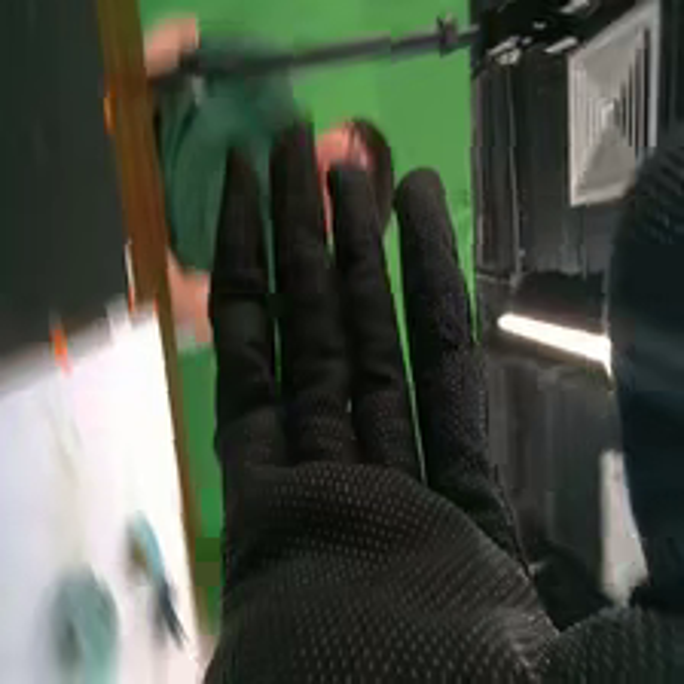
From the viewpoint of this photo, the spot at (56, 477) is 22.3 centimetres away.
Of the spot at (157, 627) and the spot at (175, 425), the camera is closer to the spot at (157, 627).
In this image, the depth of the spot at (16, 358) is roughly 20.1 centimetres.
